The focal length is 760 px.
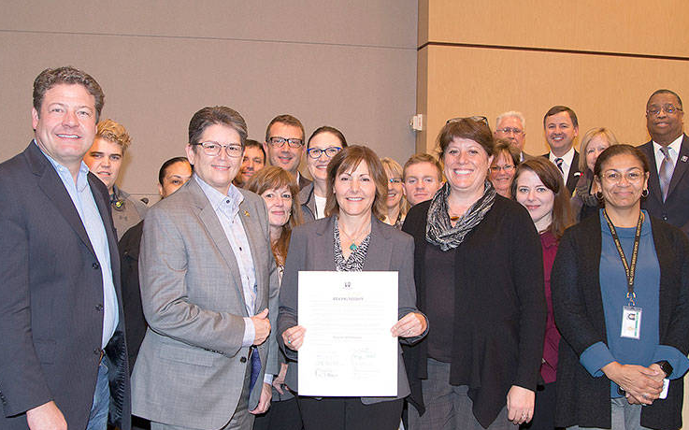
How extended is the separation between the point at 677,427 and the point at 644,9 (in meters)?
5.38

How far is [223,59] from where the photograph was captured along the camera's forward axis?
6.88 m

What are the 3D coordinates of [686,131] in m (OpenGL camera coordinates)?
(3.20, 0.77, -7.26)

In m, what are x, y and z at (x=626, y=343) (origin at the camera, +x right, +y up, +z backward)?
(1.09, -0.50, -2.94)

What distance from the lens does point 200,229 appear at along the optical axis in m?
2.51

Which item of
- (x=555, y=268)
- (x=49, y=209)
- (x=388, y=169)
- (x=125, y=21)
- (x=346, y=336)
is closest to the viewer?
(x=49, y=209)

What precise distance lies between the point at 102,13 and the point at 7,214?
16.5 feet

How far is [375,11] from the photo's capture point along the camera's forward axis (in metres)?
7.11

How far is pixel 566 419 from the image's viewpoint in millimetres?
2968

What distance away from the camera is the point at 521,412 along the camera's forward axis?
9.00 ft

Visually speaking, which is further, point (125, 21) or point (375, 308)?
point (125, 21)

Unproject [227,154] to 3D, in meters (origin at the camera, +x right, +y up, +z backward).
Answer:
(-0.40, 0.20, -2.60)

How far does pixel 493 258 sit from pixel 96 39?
5047 millimetres

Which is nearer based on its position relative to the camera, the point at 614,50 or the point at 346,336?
the point at 346,336

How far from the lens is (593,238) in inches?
120

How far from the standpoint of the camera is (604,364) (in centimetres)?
285

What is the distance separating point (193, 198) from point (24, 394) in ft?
2.74

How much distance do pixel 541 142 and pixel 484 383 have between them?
4746mm

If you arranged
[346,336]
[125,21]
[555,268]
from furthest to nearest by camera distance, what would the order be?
1. [125,21]
2. [555,268]
3. [346,336]

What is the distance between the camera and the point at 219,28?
688 cm

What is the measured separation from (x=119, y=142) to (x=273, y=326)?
1.59 metres

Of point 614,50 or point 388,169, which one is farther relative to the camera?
point 614,50

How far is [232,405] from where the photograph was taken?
252cm
